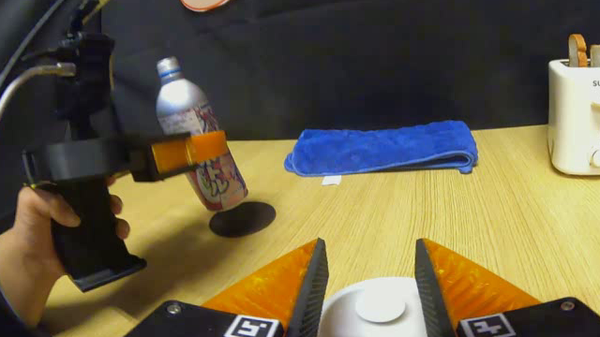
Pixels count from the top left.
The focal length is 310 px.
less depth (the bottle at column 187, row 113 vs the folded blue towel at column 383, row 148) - the bottle
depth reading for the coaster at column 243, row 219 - 17 inches
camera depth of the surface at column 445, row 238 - 11 inches
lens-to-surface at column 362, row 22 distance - 19 inches
